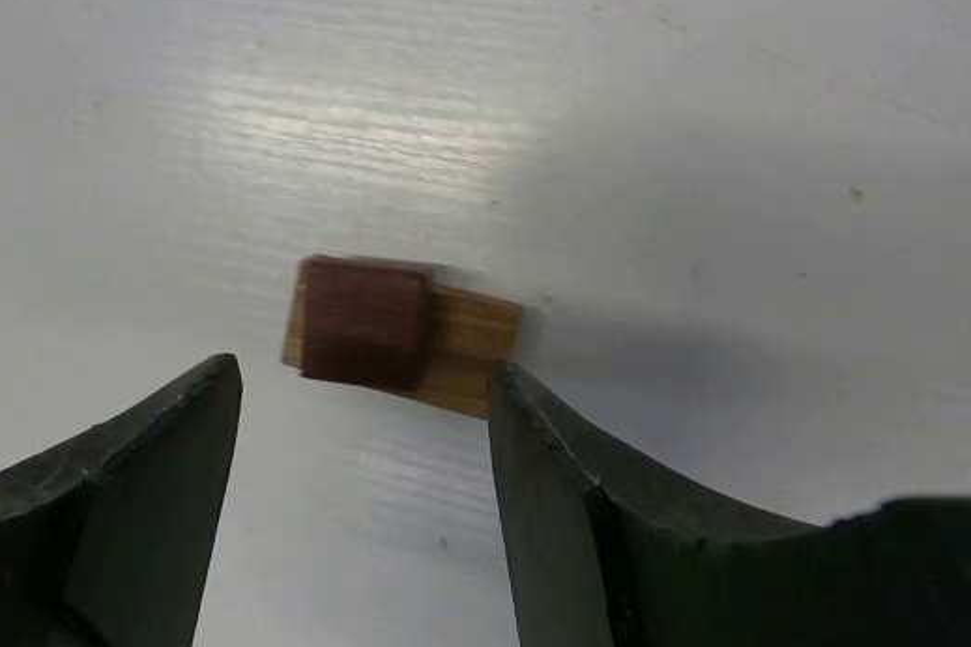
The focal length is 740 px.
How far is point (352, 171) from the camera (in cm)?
20.3
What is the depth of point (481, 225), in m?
0.198
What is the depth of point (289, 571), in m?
0.222
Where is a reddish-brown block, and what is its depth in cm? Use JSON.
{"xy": [365, 330], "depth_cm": 18.5}
